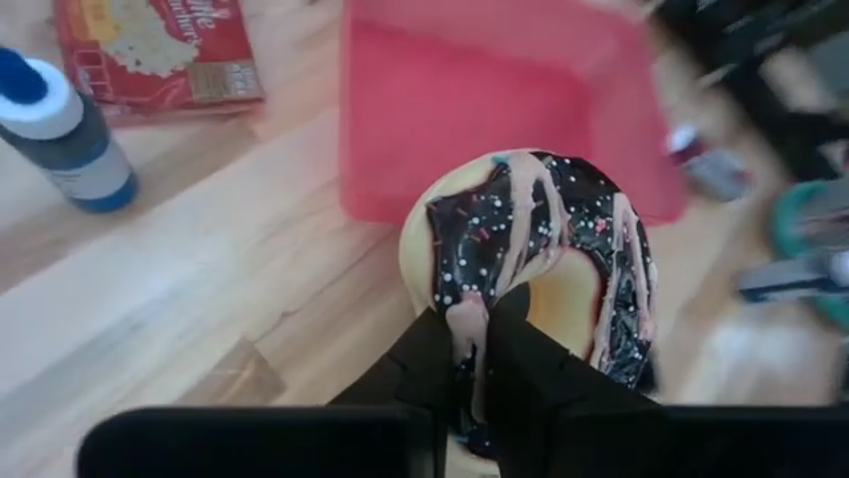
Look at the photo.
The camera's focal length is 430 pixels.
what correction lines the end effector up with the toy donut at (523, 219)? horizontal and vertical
Right by 1.2 centimeters / up by 2.6 centimeters.
